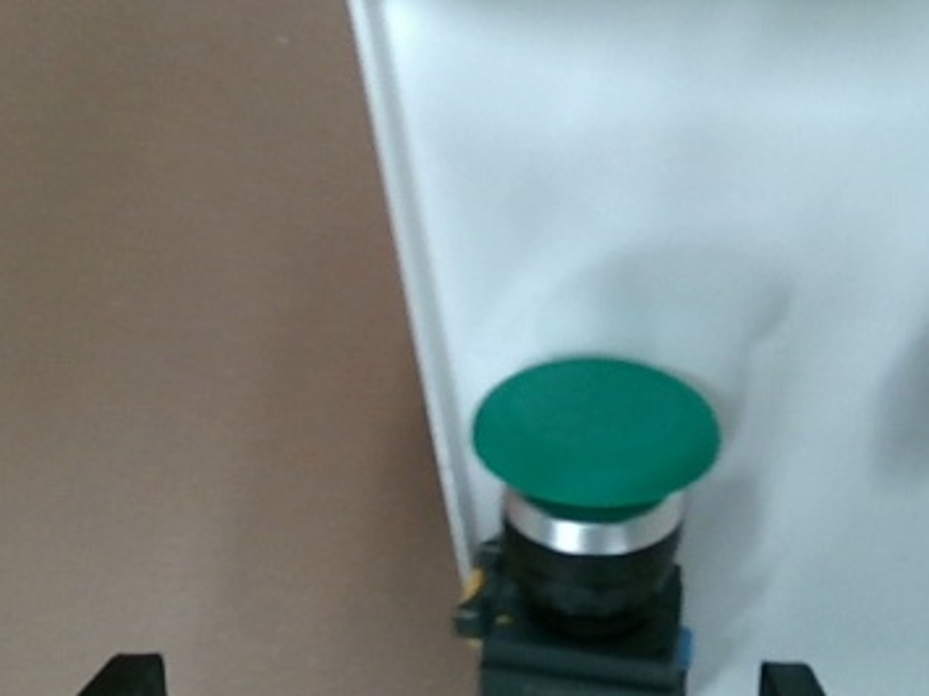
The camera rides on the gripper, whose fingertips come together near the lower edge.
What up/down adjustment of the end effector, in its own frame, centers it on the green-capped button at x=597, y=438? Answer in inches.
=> The gripper should go 1 in up.
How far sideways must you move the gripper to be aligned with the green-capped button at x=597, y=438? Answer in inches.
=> 1 in right.
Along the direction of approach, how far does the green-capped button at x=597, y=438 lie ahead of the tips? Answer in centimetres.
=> Close to 5 cm.
